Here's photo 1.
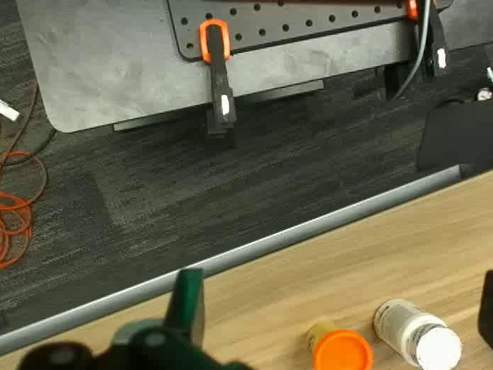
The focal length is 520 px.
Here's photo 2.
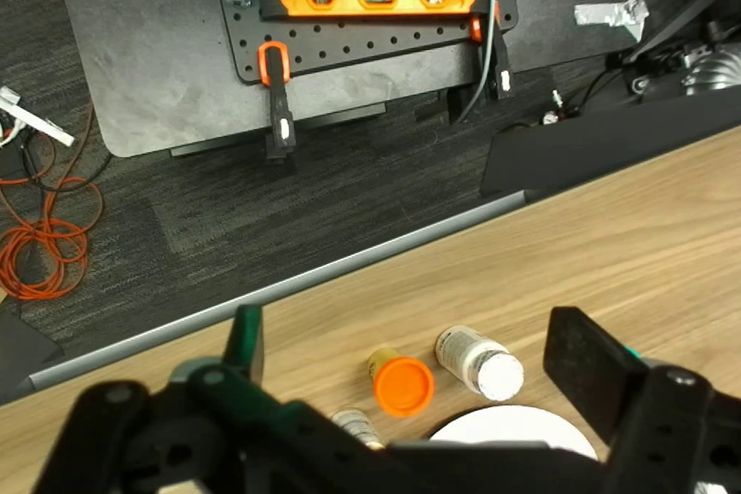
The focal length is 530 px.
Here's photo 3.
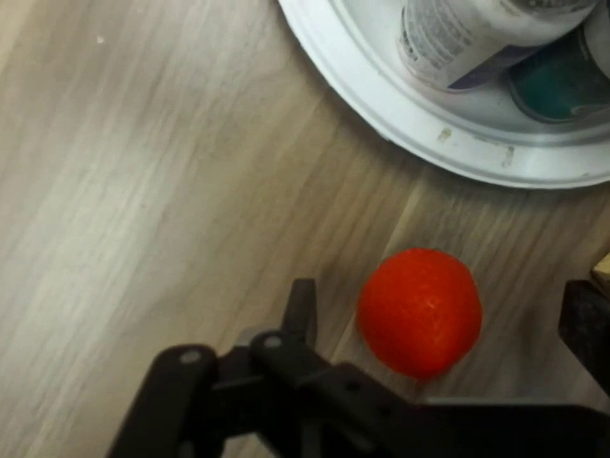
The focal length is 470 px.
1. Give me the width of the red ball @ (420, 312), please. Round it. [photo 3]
A gripper closing on the red ball @ (420, 312) needs an opening of about 4 cm.
